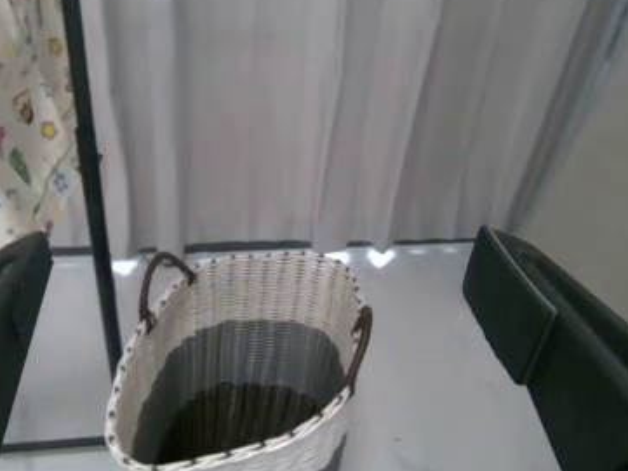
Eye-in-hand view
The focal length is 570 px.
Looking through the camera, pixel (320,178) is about 168.4 cm away.
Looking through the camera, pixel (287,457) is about 66.9 cm away.
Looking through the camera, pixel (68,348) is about 131.7 cm away.
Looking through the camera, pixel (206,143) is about 155.4 cm away.
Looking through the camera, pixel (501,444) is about 128.5 cm away.
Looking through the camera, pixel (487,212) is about 195.7 cm away.
